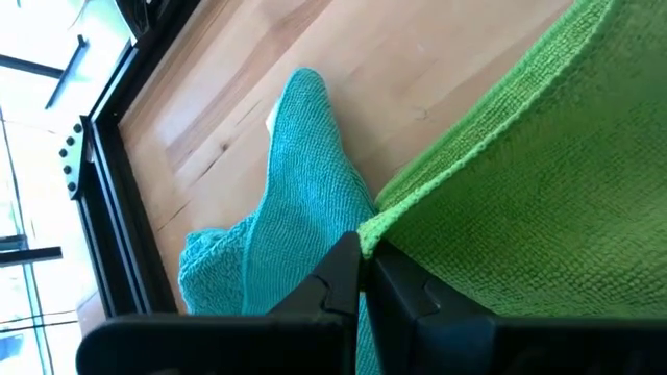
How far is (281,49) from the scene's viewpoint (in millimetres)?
212

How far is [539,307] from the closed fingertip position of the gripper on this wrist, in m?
0.07

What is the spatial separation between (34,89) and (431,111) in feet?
10.94

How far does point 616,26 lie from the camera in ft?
0.36

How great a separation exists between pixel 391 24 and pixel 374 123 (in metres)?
0.05

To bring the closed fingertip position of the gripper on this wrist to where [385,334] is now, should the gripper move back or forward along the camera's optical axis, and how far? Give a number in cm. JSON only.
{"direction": "back", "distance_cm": 3.1}

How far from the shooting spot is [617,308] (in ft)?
0.36

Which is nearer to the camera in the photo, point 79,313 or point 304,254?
point 304,254

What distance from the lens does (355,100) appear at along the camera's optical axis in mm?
183

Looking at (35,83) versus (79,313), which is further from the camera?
(35,83)

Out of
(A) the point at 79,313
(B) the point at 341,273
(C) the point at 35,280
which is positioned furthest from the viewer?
(C) the point at 35,280

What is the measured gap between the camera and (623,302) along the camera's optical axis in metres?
0.11

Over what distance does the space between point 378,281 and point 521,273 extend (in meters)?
0.07

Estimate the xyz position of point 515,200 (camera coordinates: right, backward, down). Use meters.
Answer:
(0.065, -0.121, 0.003)

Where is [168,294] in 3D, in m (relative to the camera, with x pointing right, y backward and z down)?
(-0.137, -0.273, 0.084)

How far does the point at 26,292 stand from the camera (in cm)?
228.4

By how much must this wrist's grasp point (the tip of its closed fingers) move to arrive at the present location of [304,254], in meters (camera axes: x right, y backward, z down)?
(-0.026, -0.066, 0.014)

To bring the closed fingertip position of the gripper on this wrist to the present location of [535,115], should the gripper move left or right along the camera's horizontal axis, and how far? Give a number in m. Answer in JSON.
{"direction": "right", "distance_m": 0.059}

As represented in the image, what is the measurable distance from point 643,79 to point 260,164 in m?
0.19

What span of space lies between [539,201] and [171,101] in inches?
10.74

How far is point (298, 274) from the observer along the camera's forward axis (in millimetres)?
178

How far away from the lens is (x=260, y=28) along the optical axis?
0.22 meters

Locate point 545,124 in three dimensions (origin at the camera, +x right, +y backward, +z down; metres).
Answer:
(0.073, -0.117, -0.023)

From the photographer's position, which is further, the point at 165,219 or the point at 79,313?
the point at 79,313

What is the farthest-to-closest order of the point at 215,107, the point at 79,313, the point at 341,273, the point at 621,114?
the point at 79,313 → the point at 215,107 → the point at 621,114 → the point at 341,273

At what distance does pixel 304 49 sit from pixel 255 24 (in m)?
0.05

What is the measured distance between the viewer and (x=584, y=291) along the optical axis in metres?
0.11
